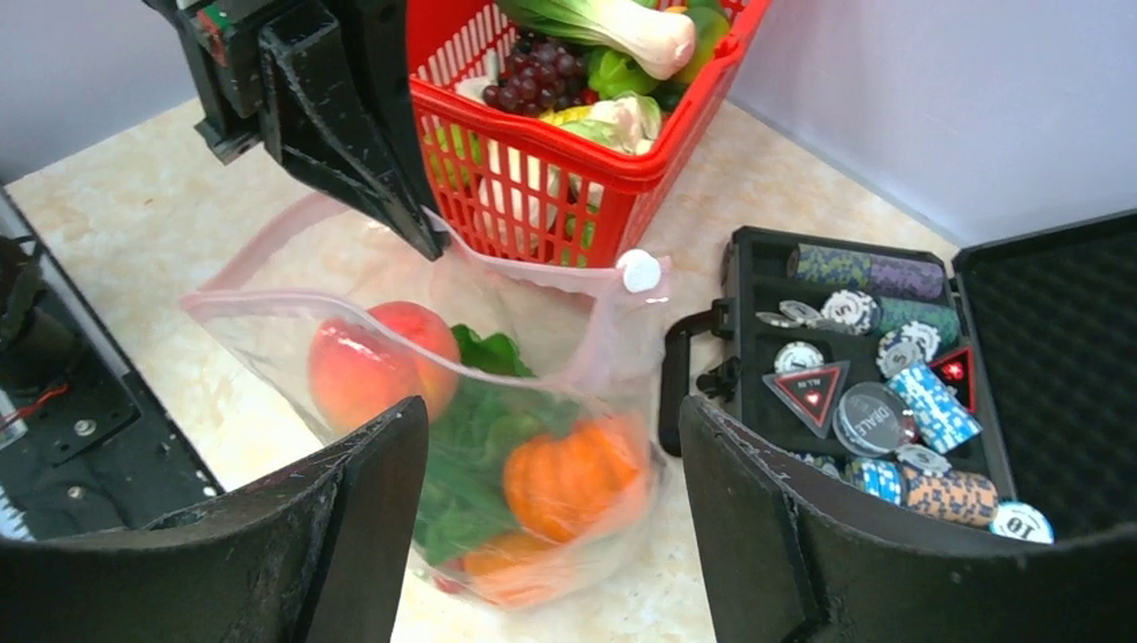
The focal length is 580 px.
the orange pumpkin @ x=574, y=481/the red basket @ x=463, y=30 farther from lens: red basket
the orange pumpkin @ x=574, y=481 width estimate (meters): 0.052
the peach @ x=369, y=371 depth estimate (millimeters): 253
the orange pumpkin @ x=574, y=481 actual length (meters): 0.074
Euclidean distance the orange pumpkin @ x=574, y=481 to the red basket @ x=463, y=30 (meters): 0.523
